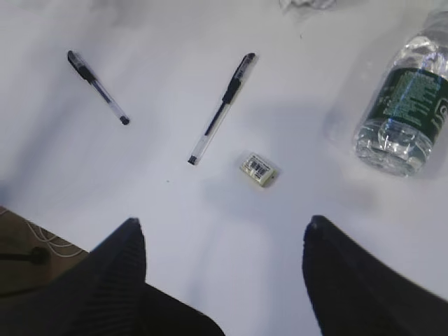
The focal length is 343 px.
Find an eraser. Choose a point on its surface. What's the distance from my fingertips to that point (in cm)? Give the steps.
Where the fingertips would meet: at (221, 227), depth ≈ 12.1 cm
Eraser: at (258, 168), depth ≈ 35.9 cm
Ahead = object depth - fingertip depth = 35.9 - 12.1 = 23.8 cm
Right of the fingertips ≈ 3.6 cm
Down from the fingertips ≈ -1.1 cm
Total distance = √(ahead² + right² + down²) = √(23.8² + 3.6² + (-1.1)²) = 24.1 cm
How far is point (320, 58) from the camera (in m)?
0.393
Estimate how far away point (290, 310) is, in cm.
32.0
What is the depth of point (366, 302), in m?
0.073
